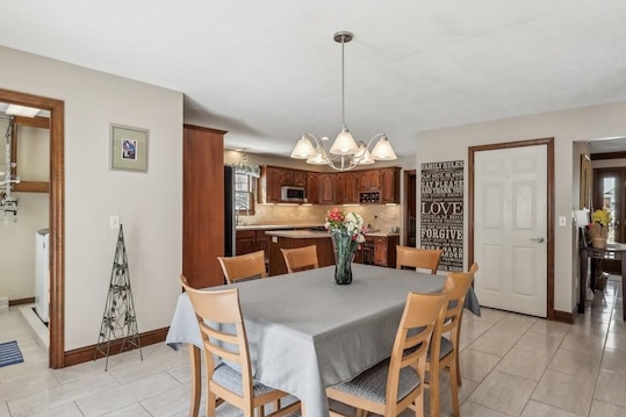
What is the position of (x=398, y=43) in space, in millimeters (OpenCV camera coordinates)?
(596, -1141, 2555)

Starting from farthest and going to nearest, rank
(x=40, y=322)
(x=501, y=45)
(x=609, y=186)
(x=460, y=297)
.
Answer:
1. (x=609, y=186)
2. (x=40, y=322)
3. (x=501, y=45)
4. (x=460, y=297)

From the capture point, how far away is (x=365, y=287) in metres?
2.43

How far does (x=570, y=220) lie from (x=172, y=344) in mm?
4247

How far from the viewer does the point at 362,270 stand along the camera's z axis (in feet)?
9.96

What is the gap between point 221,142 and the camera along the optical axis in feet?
14.2

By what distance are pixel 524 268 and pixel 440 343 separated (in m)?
2.89

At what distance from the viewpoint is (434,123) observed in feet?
16.0

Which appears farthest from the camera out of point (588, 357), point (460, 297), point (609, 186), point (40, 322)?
point (609, 186)

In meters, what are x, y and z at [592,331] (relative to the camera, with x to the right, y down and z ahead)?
(2.91, 1.28, 3.80)

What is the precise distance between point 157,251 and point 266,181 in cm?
416

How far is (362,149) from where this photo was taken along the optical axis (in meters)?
2.91

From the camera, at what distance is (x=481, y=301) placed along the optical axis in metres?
4.76

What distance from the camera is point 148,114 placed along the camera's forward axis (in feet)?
11.2

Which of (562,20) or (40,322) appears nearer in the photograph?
(562,20)

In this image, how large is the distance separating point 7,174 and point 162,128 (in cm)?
229

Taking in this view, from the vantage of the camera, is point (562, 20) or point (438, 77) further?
point (438, 77)

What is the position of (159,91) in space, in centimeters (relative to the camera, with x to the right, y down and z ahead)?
(-145, -111, 349)

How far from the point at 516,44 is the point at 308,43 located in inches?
56.8

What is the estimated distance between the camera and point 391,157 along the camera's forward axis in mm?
3020

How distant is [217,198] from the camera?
427 centimetres

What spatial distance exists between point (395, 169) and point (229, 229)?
170 inches

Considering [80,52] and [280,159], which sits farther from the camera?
[280,159]
